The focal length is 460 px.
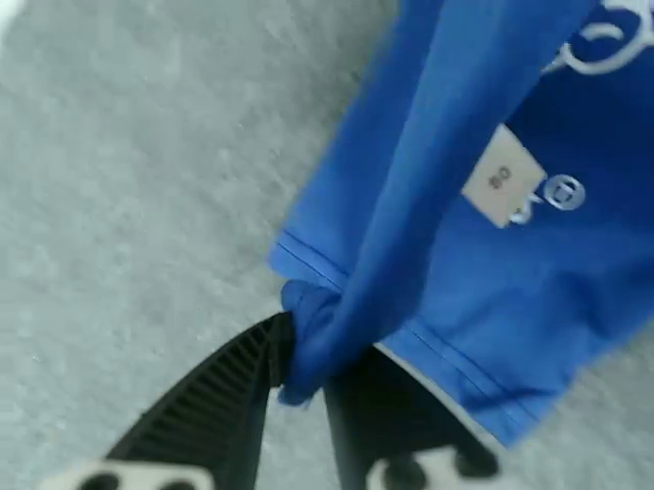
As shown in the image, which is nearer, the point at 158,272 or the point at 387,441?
the point at 387,441

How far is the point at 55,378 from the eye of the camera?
0.322 m

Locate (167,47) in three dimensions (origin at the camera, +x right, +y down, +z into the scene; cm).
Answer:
(-8.5, -10.6, 24.8)

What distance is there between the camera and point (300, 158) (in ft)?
0.746

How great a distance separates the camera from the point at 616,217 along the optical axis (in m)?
0.176

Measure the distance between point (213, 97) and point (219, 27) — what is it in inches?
1.35

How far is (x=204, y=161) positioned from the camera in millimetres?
249

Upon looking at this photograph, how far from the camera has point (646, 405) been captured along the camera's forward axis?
0.187 m

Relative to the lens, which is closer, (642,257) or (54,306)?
(642,257)

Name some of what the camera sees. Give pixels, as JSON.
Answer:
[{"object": "blue shirt", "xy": [429, 204]}]

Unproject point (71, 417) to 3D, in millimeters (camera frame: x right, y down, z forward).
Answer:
(-177, 119, 322)

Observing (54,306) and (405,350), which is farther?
(54,306)

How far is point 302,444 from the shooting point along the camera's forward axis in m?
0.251

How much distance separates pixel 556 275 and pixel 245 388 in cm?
14.2

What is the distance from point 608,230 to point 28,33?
1.108 feet

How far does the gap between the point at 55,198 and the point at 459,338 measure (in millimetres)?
259

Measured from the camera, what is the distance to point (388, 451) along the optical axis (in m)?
0.083

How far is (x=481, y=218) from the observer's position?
0.194 metres
